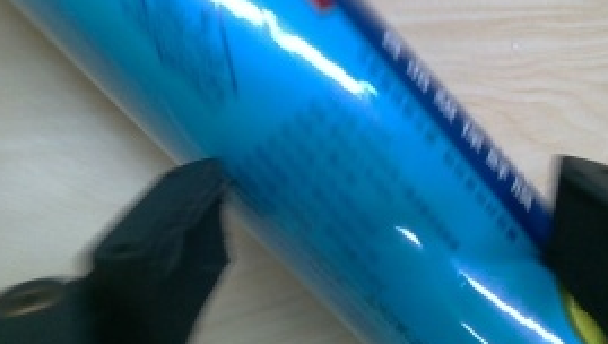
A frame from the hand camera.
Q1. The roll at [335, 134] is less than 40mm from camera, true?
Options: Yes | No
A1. No

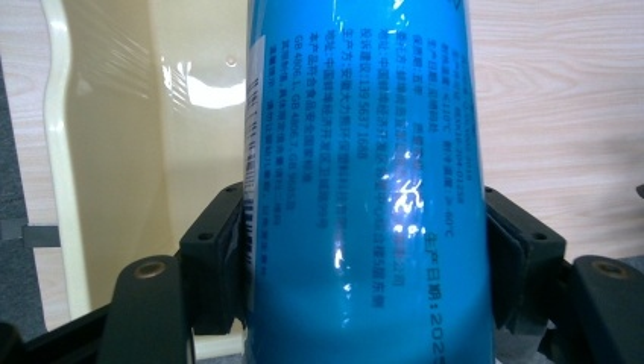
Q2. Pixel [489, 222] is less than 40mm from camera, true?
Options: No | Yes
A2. No

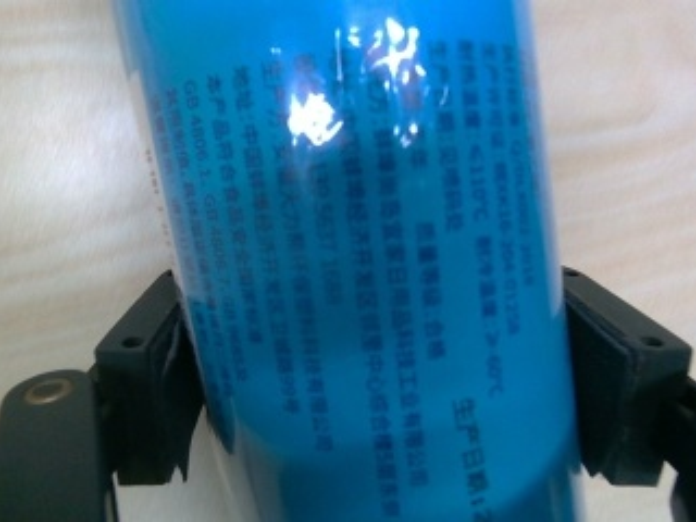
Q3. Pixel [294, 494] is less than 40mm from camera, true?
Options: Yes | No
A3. No

